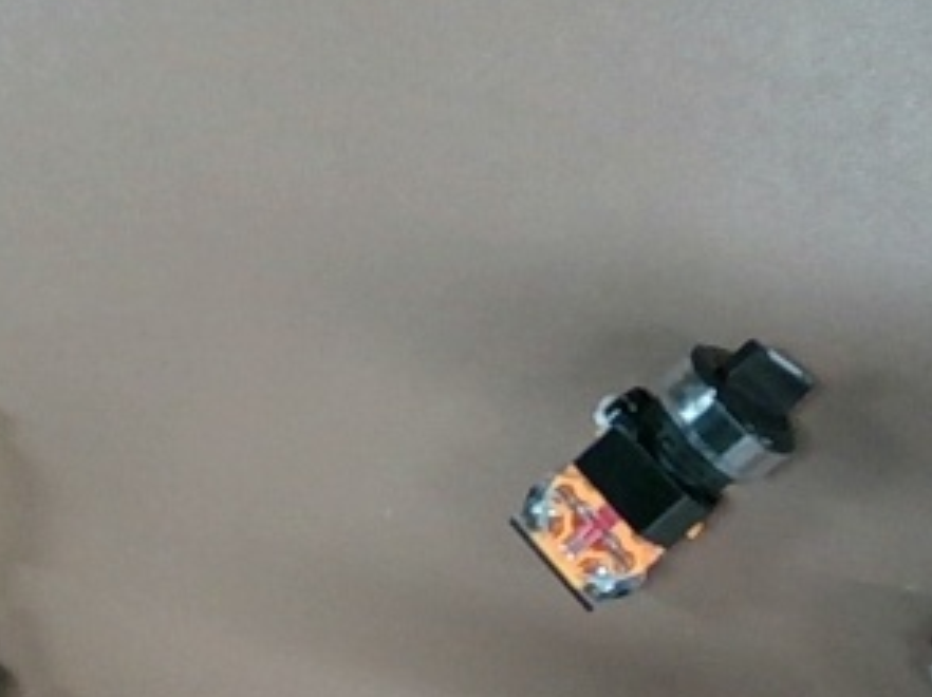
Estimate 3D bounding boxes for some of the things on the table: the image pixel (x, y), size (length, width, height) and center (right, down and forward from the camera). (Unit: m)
1. black plastic part: [756, 384]; [0.032, 0.017, 0.026]; [0.074, 0.008, 0.315] m
2. black plastic part: [641, 416]; [0.035, 0.012, 0.027]; [0.054, 0.024, 0.323] m

